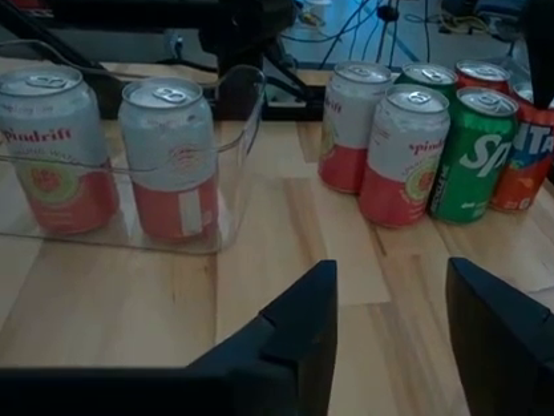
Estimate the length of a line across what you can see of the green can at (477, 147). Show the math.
Physical size ≈ 12.5 cm
Endpoints: (461, 222), (490, 90)
Size in pixels = √((490 − 461)² + (222 − 90)²) = 135 px
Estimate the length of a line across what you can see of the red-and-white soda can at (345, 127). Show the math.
Physical size ≈ 12.5 cm
Endpoints: (329, 185), (365, 63)
Size in pixels = √((365 − 329)² + (185 − 63)²) = 127 px
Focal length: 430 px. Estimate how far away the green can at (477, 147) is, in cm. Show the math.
Depth = focal length × physical size ÷ size in pixels = 430 × 12.5 ÷ 135 = 39.8 cm
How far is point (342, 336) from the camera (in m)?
0.31
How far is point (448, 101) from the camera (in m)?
0.39
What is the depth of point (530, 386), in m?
0.06
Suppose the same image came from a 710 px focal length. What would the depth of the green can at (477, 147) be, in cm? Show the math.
Depth = focal length × physical size ÷ size in pixels = 710 × 12.5 ÷ 135 = 65.7 cm
